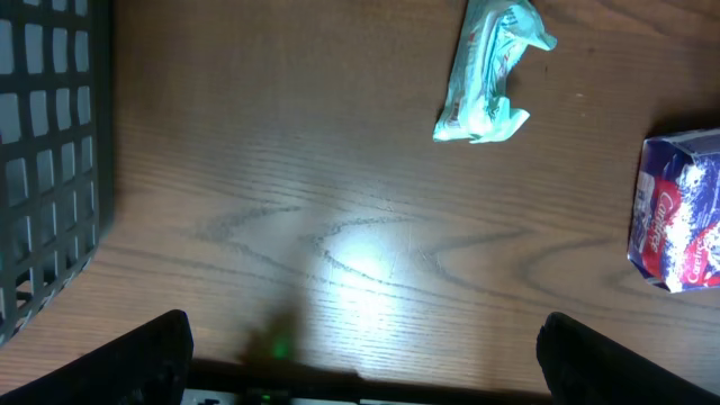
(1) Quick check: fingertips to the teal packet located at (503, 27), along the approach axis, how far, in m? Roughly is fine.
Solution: 0.20 m
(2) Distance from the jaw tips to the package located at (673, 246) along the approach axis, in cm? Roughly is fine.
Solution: 18 cm
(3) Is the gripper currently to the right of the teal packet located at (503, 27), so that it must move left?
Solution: No
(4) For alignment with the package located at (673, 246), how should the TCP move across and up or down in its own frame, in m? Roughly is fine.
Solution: 0.26 m right; 0.09 m down
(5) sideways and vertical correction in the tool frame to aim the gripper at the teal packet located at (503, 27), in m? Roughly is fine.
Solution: 0.10 m right; 0.07 m up
